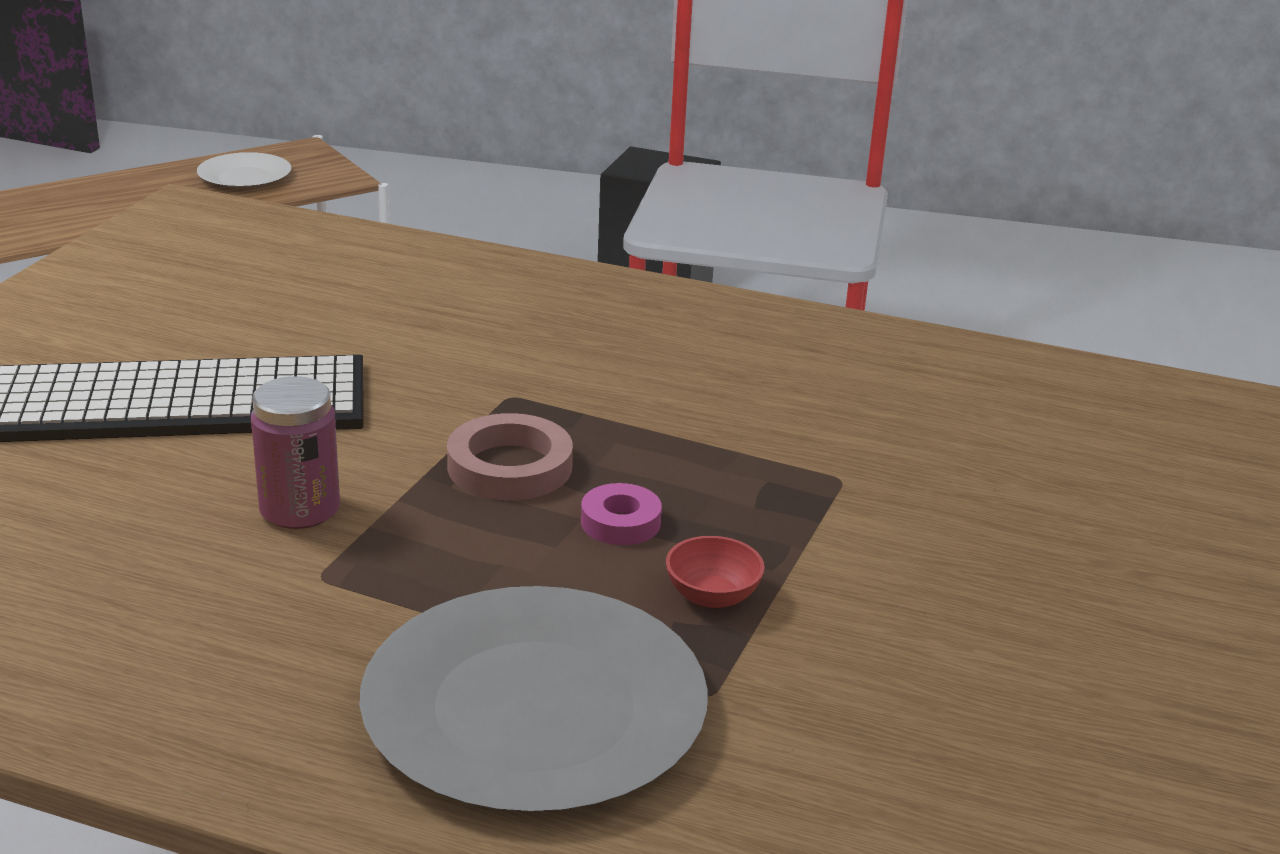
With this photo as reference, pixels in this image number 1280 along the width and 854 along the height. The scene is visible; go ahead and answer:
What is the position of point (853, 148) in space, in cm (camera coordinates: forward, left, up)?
(410.1, -54.8, 71.5)

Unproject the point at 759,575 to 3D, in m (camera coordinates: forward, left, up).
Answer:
(1.283, -0.096, -0.119)

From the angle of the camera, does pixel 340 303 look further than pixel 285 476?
Yes

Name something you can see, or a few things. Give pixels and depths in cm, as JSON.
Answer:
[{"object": "keyboard", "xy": [160, 396], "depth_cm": 152.1}]

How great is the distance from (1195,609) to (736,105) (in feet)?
9.699

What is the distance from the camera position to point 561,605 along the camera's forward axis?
4.149 ft

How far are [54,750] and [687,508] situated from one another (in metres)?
0.566

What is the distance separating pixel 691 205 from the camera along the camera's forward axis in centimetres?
289.9

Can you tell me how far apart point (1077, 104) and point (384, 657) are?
317.5cm

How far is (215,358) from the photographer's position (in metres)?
1.627

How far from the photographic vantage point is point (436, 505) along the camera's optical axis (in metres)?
1.408

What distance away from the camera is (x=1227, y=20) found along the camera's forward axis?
3.776 m

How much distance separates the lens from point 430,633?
1.227m

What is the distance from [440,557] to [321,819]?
12.32 inches

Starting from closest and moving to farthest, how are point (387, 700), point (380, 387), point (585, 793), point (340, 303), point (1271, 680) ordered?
point (585, 793), point (387, 700), point (1271, 680), point (380, 387), point (340, 303)

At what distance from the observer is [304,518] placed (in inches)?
53.43

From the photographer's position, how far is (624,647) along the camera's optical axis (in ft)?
4.033

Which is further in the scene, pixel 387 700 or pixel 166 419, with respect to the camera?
pixel 166 419
